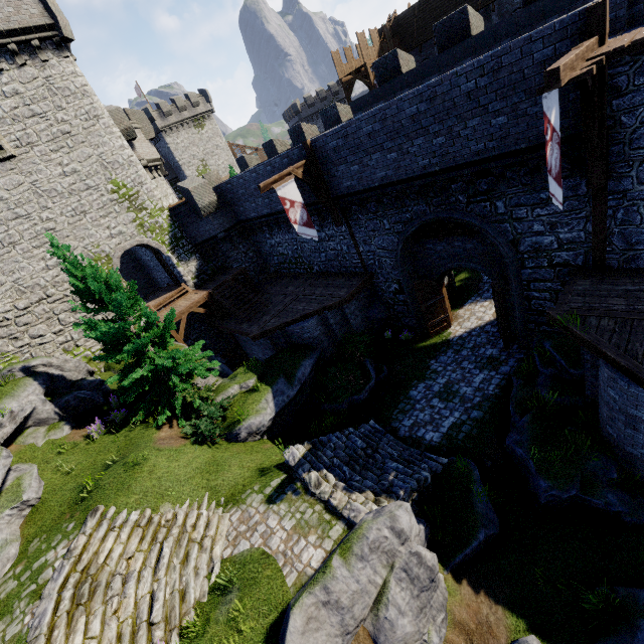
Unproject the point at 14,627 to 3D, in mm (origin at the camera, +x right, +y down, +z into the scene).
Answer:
(-7100, 7054, 7438)

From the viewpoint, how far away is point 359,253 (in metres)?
17.2

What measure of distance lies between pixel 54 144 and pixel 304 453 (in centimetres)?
1956

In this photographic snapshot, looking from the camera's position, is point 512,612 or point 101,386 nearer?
point 512,612

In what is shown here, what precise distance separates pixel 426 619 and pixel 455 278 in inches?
712

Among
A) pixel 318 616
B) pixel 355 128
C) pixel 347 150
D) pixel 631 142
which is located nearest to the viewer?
pixel 318 616

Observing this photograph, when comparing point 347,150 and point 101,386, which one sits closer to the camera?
point 347,150

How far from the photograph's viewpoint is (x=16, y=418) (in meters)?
11.6

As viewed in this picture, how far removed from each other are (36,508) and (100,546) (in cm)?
334

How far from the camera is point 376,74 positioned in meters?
14.8

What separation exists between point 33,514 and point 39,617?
12.7ft

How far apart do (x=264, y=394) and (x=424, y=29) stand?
36.1 metres

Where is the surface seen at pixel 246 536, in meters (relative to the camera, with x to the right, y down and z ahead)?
(-2.17, 6.12, 9.18)

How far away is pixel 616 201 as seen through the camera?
9.19 m

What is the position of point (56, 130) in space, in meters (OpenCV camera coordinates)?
(-13.52, -9.78, 16.42)

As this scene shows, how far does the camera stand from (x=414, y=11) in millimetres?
30297

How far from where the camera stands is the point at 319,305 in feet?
54.9

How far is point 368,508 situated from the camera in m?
8.53

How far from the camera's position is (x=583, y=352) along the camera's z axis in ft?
33.3

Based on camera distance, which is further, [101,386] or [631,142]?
[101,386]

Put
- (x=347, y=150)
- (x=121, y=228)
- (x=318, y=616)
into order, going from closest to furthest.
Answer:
(x=318, y=616) < (x=347, y=150) < (x=121, y=228)

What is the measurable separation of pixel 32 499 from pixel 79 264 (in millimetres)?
7881

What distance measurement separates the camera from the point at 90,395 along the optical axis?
14.0 metres
